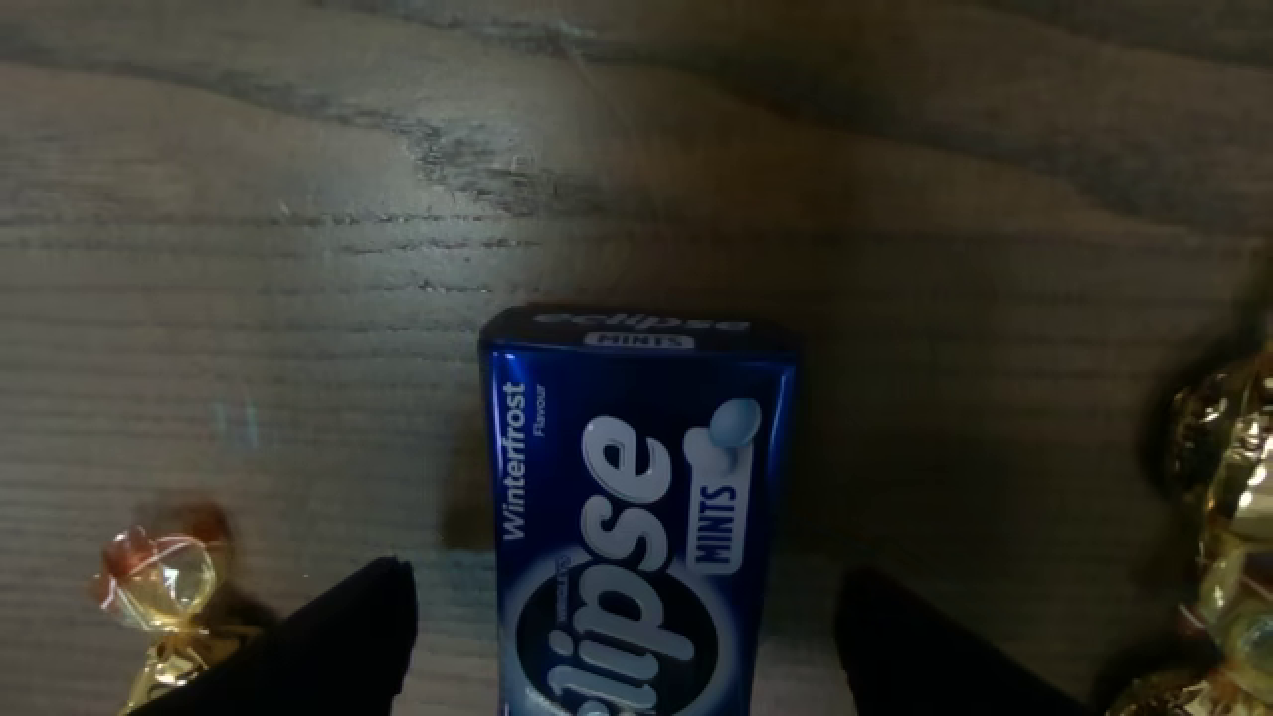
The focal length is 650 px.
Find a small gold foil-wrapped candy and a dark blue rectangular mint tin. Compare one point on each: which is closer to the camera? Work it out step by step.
Small gold foil-wrapped candy: pixel (162, 585), depth ≈ 10.3 cm
Dark blue rectangular mint tin: pixel (637, 496), depth ≈ 7.6 cm
Compare the depths: 7.6 < 10.3
Closer: dark blue rectangular mint tin
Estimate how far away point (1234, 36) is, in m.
0.085
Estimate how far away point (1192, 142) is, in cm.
8.8
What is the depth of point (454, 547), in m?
0.109
